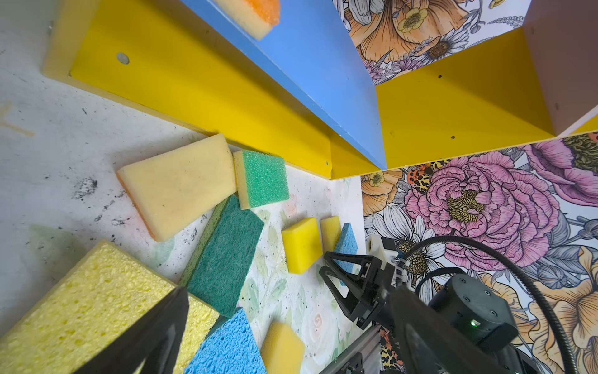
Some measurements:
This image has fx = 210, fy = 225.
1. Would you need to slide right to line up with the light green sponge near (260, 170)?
nope
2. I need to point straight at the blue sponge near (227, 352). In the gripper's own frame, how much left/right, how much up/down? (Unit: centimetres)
To line the gripper up with the blue sponge near (227, 352) in its own frame, it should move 6.8 centimetres to the left and 17.0 centimetres down.
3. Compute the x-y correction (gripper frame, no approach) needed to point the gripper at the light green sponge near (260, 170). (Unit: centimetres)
To line the gripper up with the light green sponge near (260, 170) in its own frame, it should move 4.0 centimetres to the left and 3.2 centimetres down.
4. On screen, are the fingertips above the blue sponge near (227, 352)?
Yep.
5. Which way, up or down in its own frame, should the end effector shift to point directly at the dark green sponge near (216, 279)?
For pointing at the dark green sponge near (216, 279), the required vertical shift in gripper coordinates is down.
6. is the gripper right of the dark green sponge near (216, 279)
yep
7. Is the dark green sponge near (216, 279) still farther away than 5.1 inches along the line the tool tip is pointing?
nope
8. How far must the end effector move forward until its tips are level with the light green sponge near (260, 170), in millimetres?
Around 205 millimetres forward.
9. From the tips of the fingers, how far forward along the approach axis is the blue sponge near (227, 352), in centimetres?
The blue sponge near (227, 352) is 6.5 centimetres ahead.
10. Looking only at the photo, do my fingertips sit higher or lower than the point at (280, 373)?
In the photo, the fingertips appear higher than the point at (280, 373).
